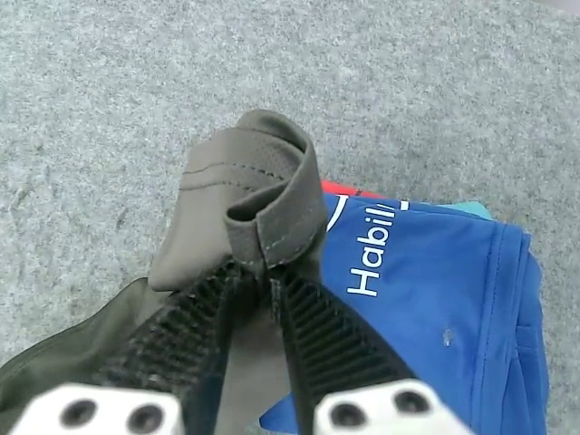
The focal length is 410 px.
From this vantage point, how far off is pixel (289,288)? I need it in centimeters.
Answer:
12.0 centimeters
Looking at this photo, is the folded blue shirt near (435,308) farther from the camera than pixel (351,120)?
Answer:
nope
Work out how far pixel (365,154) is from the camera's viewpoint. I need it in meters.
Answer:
0.330 meters
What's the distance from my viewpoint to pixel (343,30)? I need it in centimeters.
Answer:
34.3 centimeters
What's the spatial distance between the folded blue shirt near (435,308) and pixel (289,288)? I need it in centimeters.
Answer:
17.7 centimeters
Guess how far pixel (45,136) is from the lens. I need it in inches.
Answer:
12.5 inches
